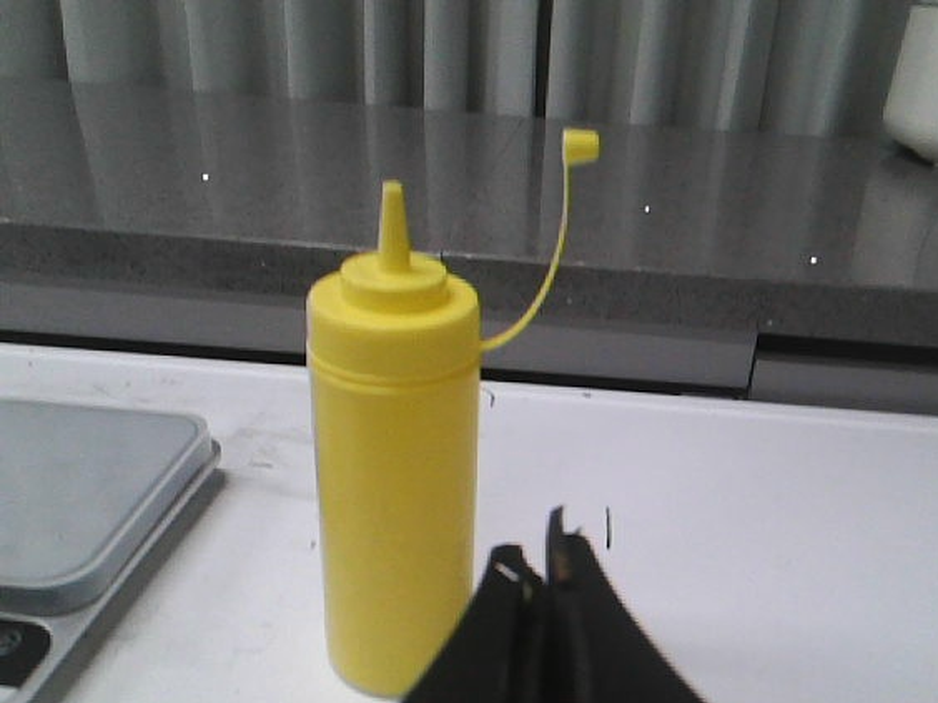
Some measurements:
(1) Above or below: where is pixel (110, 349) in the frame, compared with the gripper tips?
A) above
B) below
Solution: A
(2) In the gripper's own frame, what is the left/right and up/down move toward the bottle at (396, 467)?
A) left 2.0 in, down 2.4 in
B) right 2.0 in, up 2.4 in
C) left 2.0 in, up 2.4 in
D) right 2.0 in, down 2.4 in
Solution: A
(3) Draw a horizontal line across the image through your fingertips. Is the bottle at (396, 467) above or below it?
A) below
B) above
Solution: B
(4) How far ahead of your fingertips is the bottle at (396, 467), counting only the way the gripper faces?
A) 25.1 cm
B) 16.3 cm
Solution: B
